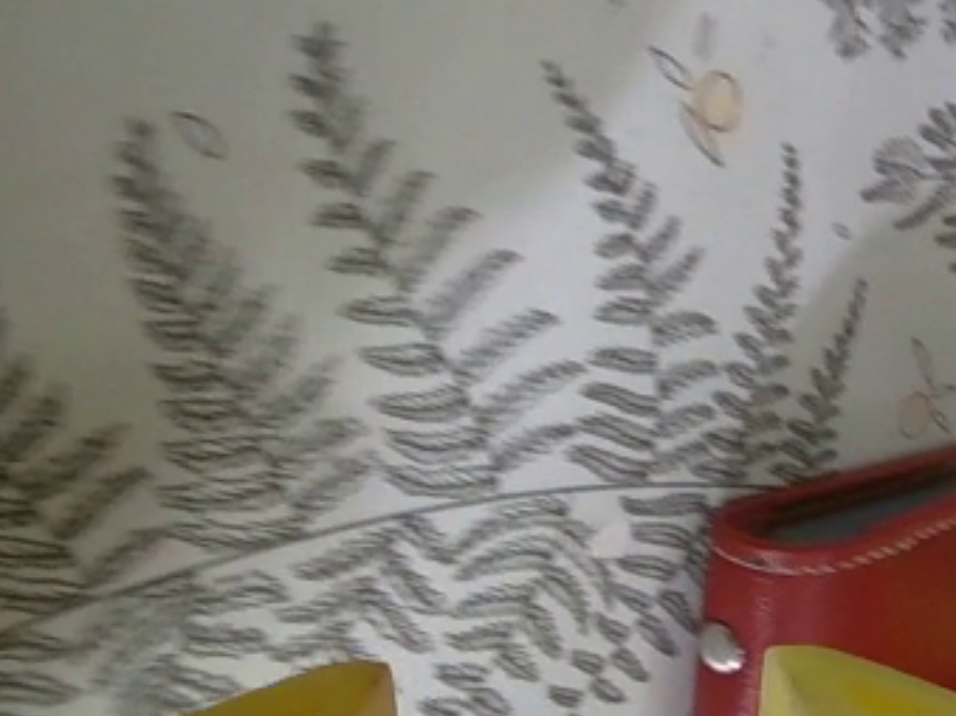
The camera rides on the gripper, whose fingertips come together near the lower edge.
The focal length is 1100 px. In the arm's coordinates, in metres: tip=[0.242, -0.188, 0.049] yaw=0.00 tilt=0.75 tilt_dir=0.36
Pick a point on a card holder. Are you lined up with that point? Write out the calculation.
Card holder: pixel (889, 531)
Spot straight below the gripper: (367, 574)
Offset right in the image ≈ 0.070 m
Offset up in the image ≈ -0.010 m (measured in the arm's xy plane; from this camera angle, the point appears above the landing spot)
Image right, in the arm's axes = (cos(yaw), sin(yaw)) = (cos(0.00), sin(0.00)) = (1.000, 0.000)
Image up, in the arm's axes = (-sin(yaw), cos(yaw)) = (0.000, 1.000)
Move = offset right × image right + offset up × image up = 0.070 × (1.000, 0.000) + (-0.010) × (0.000, 1.000) = (0.070, -0.010) m
Goal = tip + move = (0.242, -0.188) + (0.070, -0.010) = (0.312, -0.198) m
Distance to move = √(0.070² + (-0.010)²) = 0.071 m
Lined up (within 0.02 m)? 0.071 ≥ 0.02, so no
